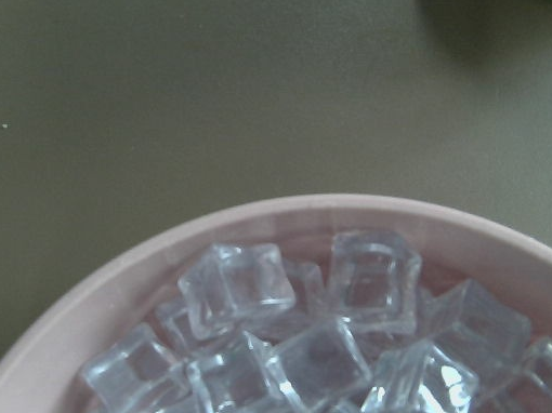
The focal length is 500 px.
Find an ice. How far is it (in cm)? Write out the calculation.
Location: (136, 377)
Edge pixels: (104, 404), (172, 352)
Apparent size = sqrt((172 - 104)^2 + (404 - 352)^2) = 86 px
True size: about 2.5 cm
Depth = focal length * true size / apparent size = 500 * 2.5 / 86 = 14.5 cm
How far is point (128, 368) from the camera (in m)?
0.149
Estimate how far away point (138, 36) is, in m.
0.227
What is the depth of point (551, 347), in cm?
14.1
